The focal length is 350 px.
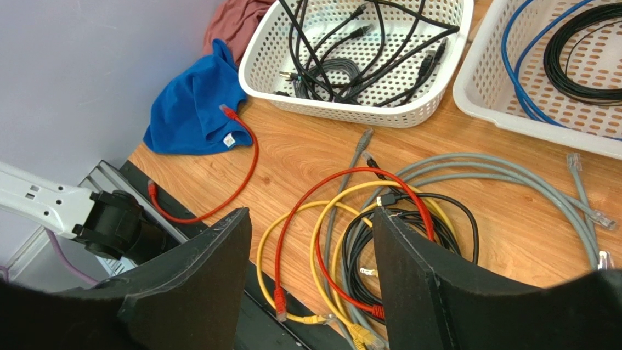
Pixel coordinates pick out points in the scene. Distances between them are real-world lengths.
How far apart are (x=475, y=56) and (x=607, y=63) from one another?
0.179m

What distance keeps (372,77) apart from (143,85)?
1.688ft

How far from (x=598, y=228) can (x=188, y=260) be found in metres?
0.456

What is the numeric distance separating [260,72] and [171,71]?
0.297 meters

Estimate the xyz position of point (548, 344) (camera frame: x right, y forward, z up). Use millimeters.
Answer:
(29, 42, -20)

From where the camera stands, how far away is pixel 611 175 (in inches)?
15.91

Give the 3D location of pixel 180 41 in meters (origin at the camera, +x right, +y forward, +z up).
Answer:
(-0.297, 0.806, 0.304)

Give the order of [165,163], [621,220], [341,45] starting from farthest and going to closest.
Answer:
[165,163], [341,45], [621,220]

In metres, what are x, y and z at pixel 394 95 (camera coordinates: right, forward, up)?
(0.133, 0.567, 0.127)

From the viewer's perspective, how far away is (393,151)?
526mm

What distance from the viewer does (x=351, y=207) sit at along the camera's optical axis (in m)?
0.504

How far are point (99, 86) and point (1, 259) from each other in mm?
400

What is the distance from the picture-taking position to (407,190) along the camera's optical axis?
17.46 inches

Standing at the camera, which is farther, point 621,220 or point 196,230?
point 196,230

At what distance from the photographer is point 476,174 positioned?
0.454 meters

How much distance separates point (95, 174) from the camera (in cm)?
77.2

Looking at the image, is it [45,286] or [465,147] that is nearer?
[465,147]

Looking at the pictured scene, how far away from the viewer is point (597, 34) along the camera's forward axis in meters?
0.460

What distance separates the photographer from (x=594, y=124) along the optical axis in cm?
42.7

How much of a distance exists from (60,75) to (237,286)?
0.740 meters

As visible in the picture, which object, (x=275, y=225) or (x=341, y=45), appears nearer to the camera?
(x=275, y=225)

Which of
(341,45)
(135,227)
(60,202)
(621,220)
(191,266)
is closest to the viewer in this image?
(191,266)

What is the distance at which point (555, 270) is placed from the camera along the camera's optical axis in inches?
14.91
